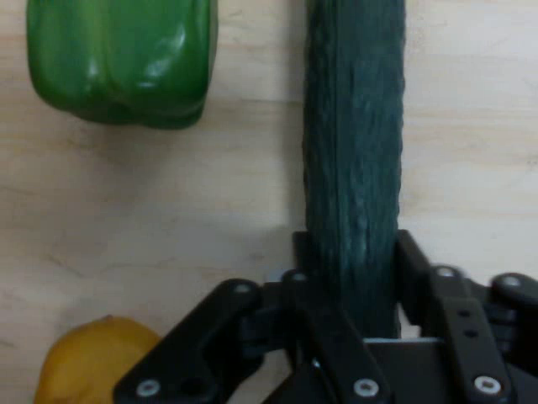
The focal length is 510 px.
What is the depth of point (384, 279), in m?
0.173
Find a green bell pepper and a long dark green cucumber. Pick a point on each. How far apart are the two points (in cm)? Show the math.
Green bell pepper: pixel (111, 61), depth ≈ 16.2 cm
Long dark green cucumber: pixel (354, 97), depth ≈ 16.8 cm
Gap across the image ≈ 7.9 cm
Depth gap = 16.8 - 16.2 = 0.6 cm
Total distance = √(gap across the image² + depth gap²) = √(7.9² + 0.6²) = 7.9 cm
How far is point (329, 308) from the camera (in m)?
0.124
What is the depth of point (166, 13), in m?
0.164
